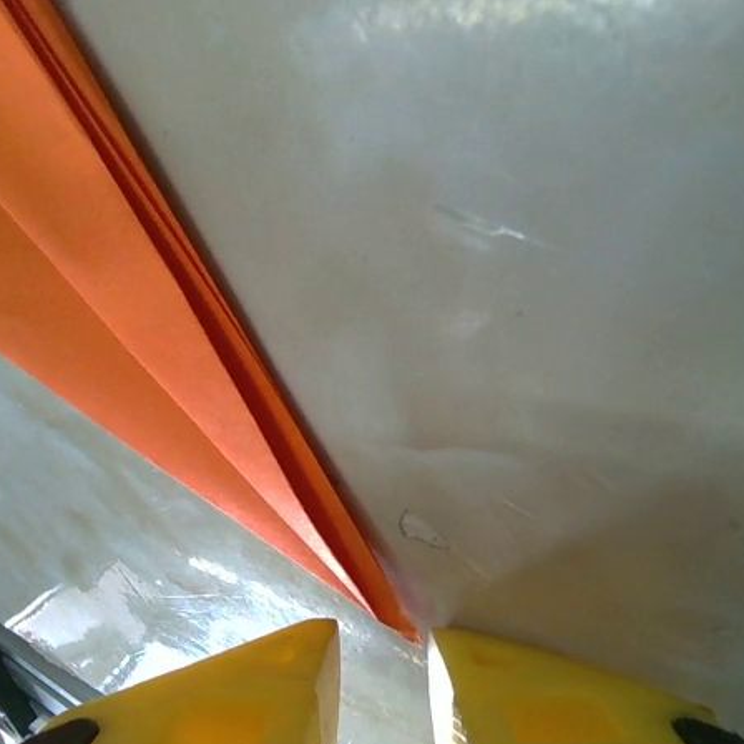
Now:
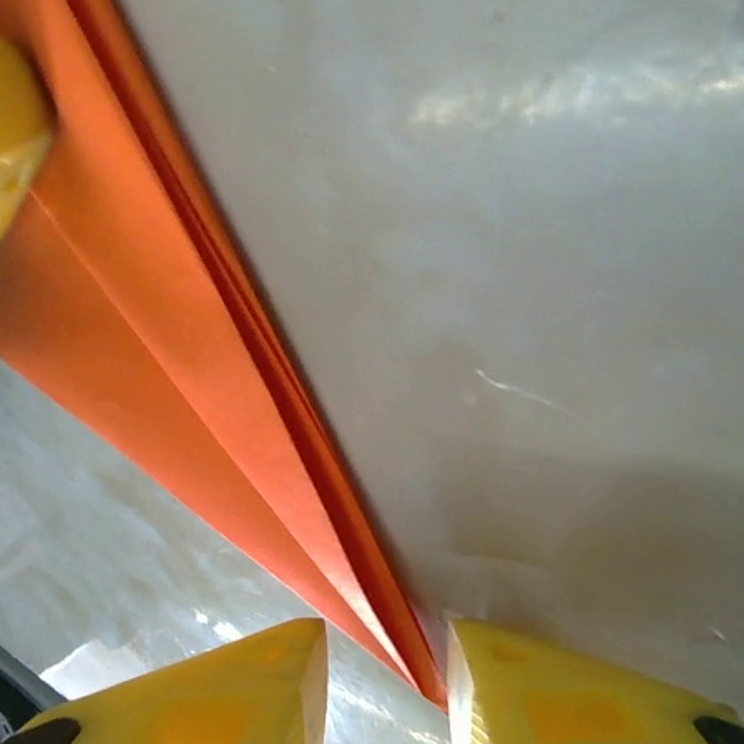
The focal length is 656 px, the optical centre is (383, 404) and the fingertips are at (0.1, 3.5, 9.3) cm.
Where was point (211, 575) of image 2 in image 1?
[147, 498]
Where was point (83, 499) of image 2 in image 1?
[3, 425]
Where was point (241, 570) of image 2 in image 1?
[176, 492]
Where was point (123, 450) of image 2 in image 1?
[32, 370]
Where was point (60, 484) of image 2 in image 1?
out of view
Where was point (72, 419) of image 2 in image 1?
out of view
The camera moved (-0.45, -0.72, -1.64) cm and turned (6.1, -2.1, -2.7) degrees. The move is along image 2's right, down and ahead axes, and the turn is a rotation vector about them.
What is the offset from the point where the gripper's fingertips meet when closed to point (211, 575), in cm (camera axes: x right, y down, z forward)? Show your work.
Same point in image 1: (147, 498)
Lens distortion: small
Without the rotation = (147, 498) rotated by (-6.1, 2.1, 2.7) degrees = (164, 558)
Parallax in x = 164 - 211 = -47 px
Pixels from centre = 164 - 383 = -219 px
Depth = (focal length * move right - pixels from centre * move ahead) / parallax = (656 * (-0.45) - (-219) * (-1.64)) / (-47) = (-295.2 - 359.16) / (-47) = -654.36 / (-47) = 13.9 cm
Right of the camera = (x - centre x) * depth / focal length = (211 - 383) * 13.9 / 656 = -3.6 cm
Down from the camera = (y - centre y) * depth / focal length = (575 - 404) * 13.9 / 656 = 3.6 cm
Offset = (right, down, depth) - fingertips = (-3.6, 3.6, 13.9) - (0.1, 3.5, 9.3) = (-3.7, 0.1, 4.6) cm
Is that point where the fingertips would close? no
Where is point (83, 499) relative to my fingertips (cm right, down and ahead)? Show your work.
Same point in image 1: (3, 425)
Lens distortion: small
Without the rotation = (3, 425) rotated by (-6.1, 2.1, 2.7) degrees = (30, 477)
Parallax in x = 30 - 83 = -53 px
Pixels from centre = 30 - 383 = -353 px
Depth = (focal length * move right - pixels from centre * move ahead) / parallax = (656 * (-0.45) - (-353) * (-1.64)) / (-53) = (-295.2 - 578.92) / (-53) = -874.12 / (-53) = 16.5 cm
Right of the camera = (x - centre x) * depth / focal length = (83 - 383) * 16.5 / 656 = -7.5 cm
Down from the camera = (y - centre y) * depth / focal length = (499 - 404) * 16.5 / 656 = 2.4 cm
Offset = (right, down, depth) - fingertips = (-7.5, 2.4, 16.5) - (0.1, 3.5, 9.3) = (-7.6, -1.1, 7.2) cm
Is that point where the fingertips would close? no
